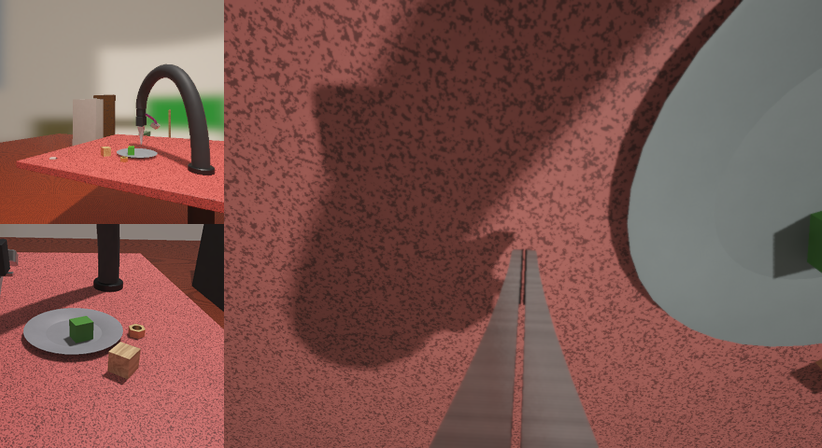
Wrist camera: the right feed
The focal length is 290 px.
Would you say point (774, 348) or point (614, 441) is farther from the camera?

point (614, 441)

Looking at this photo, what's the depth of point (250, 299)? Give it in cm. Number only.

18.9

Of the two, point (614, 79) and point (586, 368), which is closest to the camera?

point (614, 79)

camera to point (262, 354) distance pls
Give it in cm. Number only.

21.8

